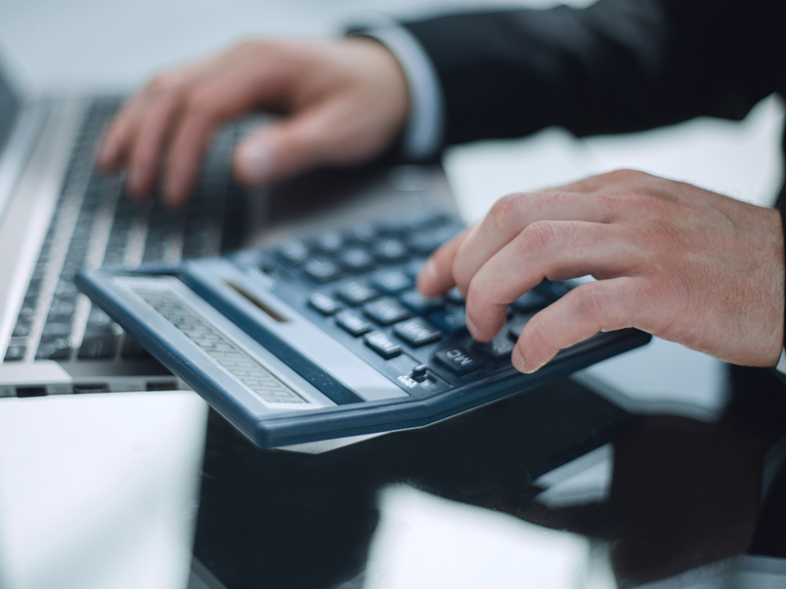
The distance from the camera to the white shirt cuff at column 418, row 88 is 576 millimeters.
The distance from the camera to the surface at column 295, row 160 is 540 millimeters.
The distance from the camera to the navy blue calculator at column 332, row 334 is 381 millimeters.
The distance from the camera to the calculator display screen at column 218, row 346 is 363 millimeters.
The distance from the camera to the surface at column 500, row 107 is 590 millimeters.
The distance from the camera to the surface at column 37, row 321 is 404 millimeters.
